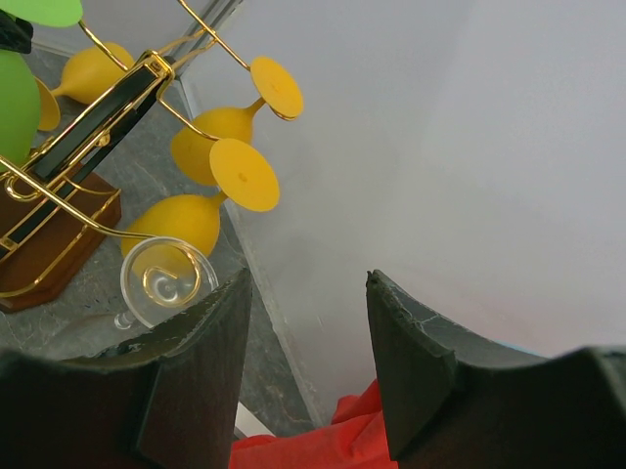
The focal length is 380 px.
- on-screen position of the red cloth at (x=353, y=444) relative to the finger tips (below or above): below
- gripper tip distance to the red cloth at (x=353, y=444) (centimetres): 24.2
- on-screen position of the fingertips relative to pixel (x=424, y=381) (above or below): above
